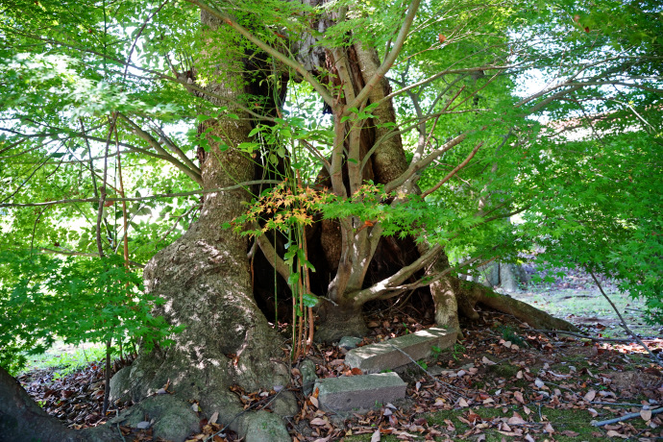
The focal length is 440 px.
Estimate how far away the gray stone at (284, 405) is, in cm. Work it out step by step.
Edge pixels: (270, 406), (298, 406)
Actual span ≈ 23.3 cm
Apparent span = 298 - 270 = 28 px
Depth = focal length · actual span / apparent span = 440 · 23.3 / 28 = 366.1 cm
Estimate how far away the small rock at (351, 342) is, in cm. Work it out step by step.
Edge pixels: (340, 339), (360, 342)
Actual span ≈ 23.1 cm
Apparent span = √((360 - 340)² + (342 - 339)²) = 20 px
Depth = focal length · actual span / apparent span = 440 · 23.1 / 20 = 508.2 cm
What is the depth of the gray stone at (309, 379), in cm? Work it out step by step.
Edge pixels: (305, 359), (311, 393)
Actual span ≈ 31.7 cm
Apparent span = √((311 - 305)² + (393 - 359)²) = 35 px
Depth = focal length · actual span / apparent span = 440 · 31.7 / 35 = 398.5 cm
